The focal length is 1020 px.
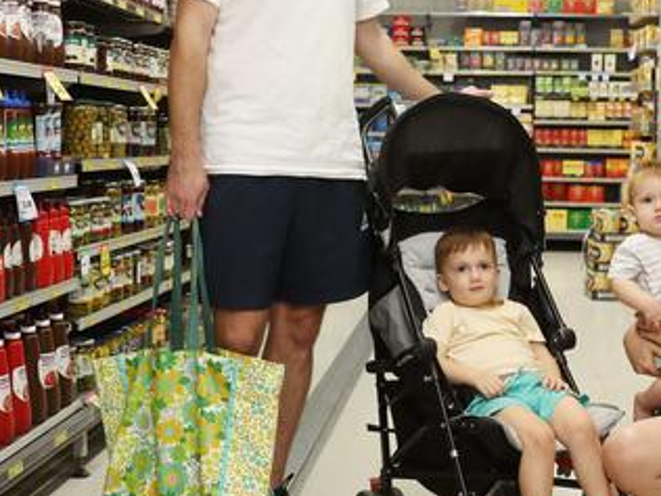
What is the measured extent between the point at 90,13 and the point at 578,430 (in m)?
3.09

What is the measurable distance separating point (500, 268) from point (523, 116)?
8.96 metres

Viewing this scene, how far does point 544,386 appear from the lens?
2.64m

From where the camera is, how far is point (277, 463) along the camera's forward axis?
9.33ft

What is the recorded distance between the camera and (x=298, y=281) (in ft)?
8.75

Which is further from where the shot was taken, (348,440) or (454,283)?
(348,440)

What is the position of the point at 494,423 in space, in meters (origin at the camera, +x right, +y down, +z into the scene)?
(0.38, 0.41, 2.40)

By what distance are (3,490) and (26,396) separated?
0.92ft

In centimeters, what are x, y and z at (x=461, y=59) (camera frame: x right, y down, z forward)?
(156, -224, 1204)

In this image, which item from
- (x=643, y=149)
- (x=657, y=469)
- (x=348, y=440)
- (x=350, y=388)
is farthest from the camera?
(x=643, y=149)

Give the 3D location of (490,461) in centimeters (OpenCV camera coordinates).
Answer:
(39, 52, 253)

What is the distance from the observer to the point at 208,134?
257cm

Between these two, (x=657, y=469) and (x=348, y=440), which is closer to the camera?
(x=657, y=469)

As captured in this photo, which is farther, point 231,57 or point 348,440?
point 348,440

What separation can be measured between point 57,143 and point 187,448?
145 centimetres

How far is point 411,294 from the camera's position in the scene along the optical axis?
2726 millimetres

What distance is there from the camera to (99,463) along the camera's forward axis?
3.65 meters

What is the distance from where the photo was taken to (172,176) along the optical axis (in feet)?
8.16

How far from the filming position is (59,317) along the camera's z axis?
3477mm

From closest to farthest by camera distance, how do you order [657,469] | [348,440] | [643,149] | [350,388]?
[657,469] < [348,440] < [350,388] < [643,149]

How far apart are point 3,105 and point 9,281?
530 millimetres

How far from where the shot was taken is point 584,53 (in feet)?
39.3

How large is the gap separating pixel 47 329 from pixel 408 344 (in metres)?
1.31
